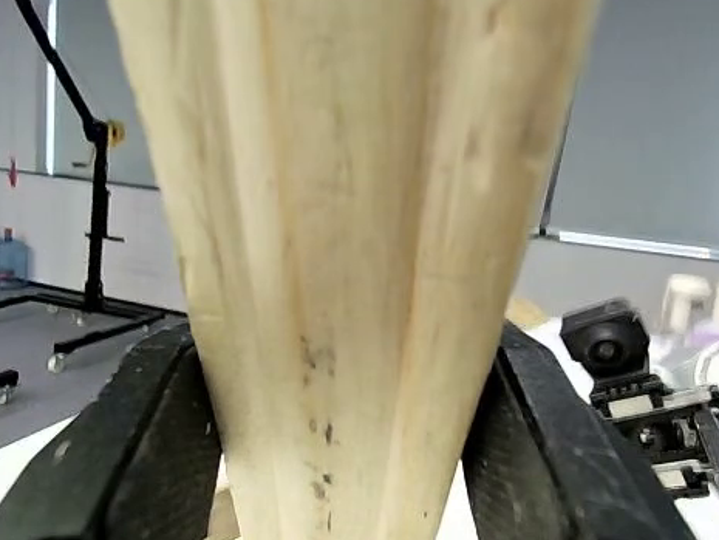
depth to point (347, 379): 6.2 cm
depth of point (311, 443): 6.8 cm
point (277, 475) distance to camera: 7.3 cm
